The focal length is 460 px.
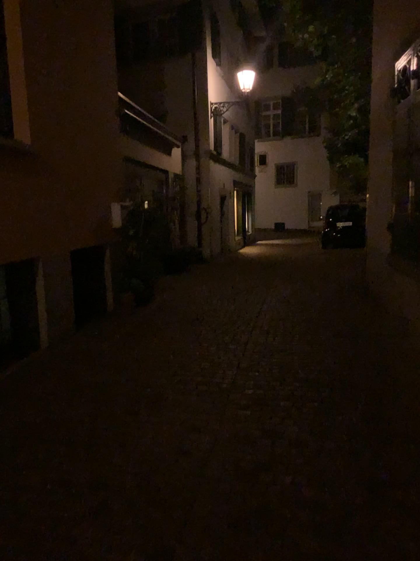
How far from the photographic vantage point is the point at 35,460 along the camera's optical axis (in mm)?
2764

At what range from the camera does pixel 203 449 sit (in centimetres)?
288

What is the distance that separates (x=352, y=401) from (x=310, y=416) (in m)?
0.42

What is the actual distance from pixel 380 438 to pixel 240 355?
75.7 inches

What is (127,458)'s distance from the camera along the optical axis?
278cm

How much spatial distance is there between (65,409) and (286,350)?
2.30 metres

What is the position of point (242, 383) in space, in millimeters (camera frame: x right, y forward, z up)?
(284, 3918, -918)

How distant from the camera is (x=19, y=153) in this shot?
4.33m

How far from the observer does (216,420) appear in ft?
10.7

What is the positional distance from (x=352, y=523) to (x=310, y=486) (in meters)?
0.34

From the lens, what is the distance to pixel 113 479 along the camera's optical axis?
2566 millimetres

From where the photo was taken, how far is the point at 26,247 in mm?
4504

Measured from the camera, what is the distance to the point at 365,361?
433cm

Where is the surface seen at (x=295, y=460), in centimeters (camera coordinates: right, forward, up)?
(51, 273, -109)

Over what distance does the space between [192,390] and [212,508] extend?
1483 millimetres

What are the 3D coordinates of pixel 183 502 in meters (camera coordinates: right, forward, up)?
(-0.13, 2.38, -1.17)

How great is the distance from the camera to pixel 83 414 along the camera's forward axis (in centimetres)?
335
